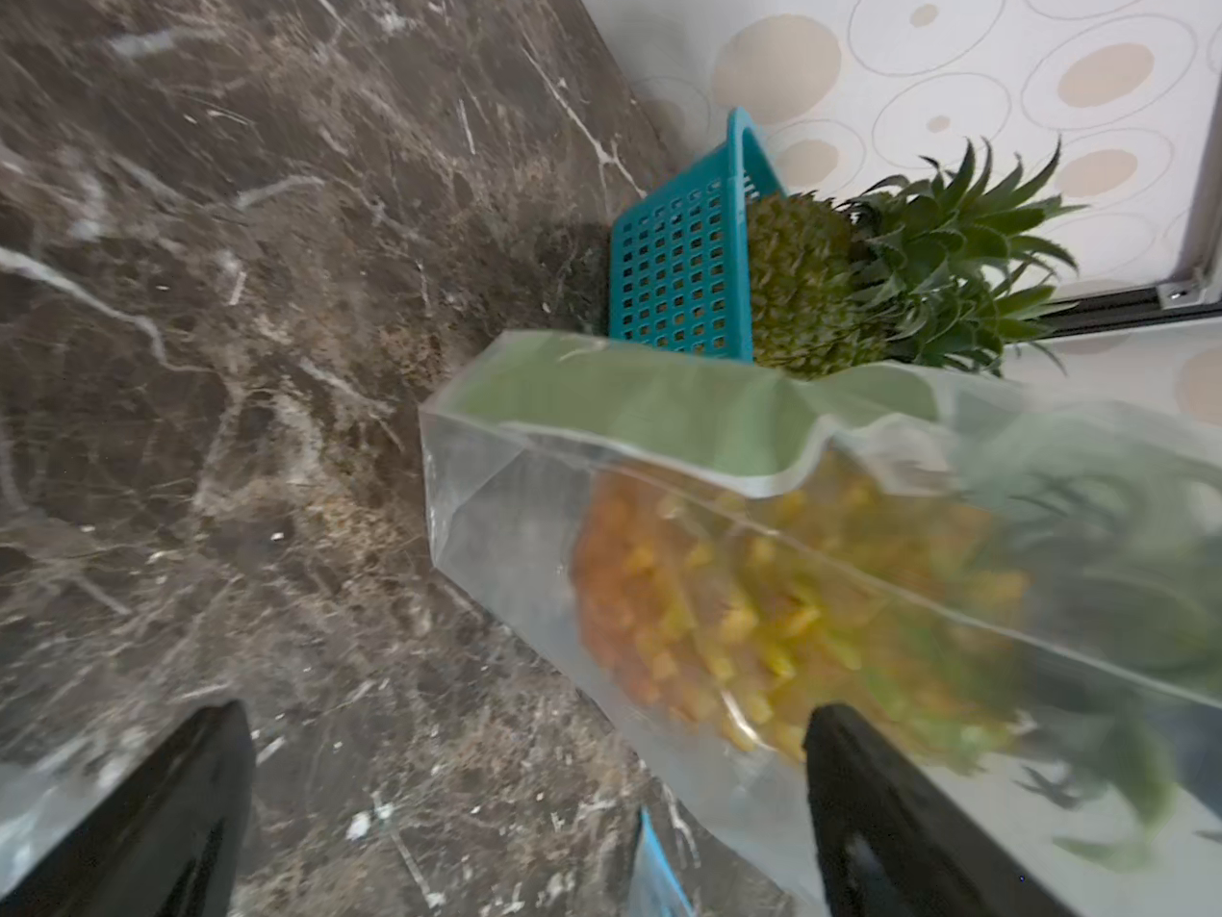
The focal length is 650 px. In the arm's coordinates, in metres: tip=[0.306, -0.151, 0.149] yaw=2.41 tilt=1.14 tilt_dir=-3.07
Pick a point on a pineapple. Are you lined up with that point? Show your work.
Pineapple: at (891, 271)
Going straight down, the gripper lands at: (83, 656)
Error right in the picture ~ 0.318 m
Error up in the picture ~ 0.166 m
Picture right, in the arm's axes = (cos(yaw), sin(yaw)) = (cos(2.41), sin(2.41)) = (-0.744, 0.668)
Picture up, in the arm's axes = (-sin(yaw), cos(yaw)) = (-0.668, -0.744)
Move = error right * picture right + error up * picture up = 0.318 * (-0.744, 0.668) + 0.166 * (-0.668, -0.744) = (-0.347, 0.089) m
New position = tip + move = (0.306, -0.151) + (-0.347, 0.089) = (-0.041, -0.062) m
Length of the move = sqrt((-0.347)**2 + 0.089**2) = 0.358 m
Lined up (within 0.02 m)? 0.358 >= 0.02, so no
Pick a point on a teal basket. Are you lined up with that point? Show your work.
Teal basket: at (679, 236)
Going straight down, the gripper lands at: (83, 656)
Error right in the picture ~ 0.286 m
Error up in the picture ~ 0.204 m
Picture right, in the arm's axes = (cos(yaw), sin(yaw)) = (cos(2.41), sin(2.41)) = (-0.744, 0.668)
Picture up, in the arm's axes = (-sin(yaw), cos(yaw)) = (-0.668, -0.744)
Move = error right * picture right + error up * picture up = 0.286 * (-0.744, 0.668) + 0.204 * (-0.668, -0.744) = (-0.349, 0.039) m
New position = tip + move = (0.306, -0.151) + (-0.349, 0.039) = (-0.043, -0.112) m
Length of the move = sqrt((-0.349)**2 + 0.039**2) = 0.351 m
Lined up (within 0.02 m)? 0.351 >= 0.02, so no
